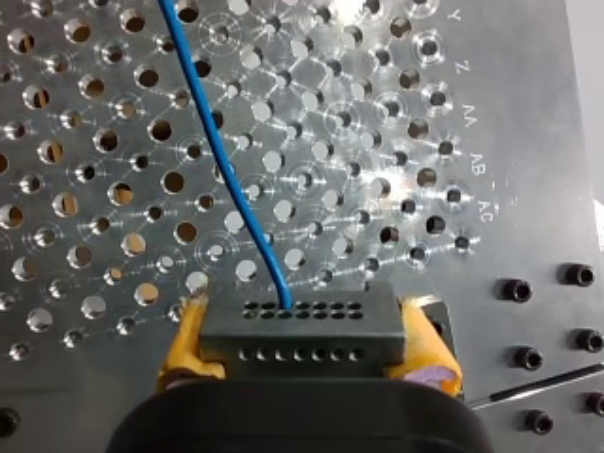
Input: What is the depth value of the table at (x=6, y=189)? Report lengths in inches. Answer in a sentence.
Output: The depth of the table at (x=6, y=189) is 8.2 inches.
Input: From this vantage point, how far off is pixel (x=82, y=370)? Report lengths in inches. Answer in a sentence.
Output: Pixel (x=82, y=370) is at a depth of 8.6 inches.
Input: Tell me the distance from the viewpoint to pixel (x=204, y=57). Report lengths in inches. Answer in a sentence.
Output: Judging by eye, pixel (x=204, y=57) is 8.5 inches from the camera.
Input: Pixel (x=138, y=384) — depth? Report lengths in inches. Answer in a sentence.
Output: The distance from the camera to pixel (x=138, y=384) is 8.7 inches.
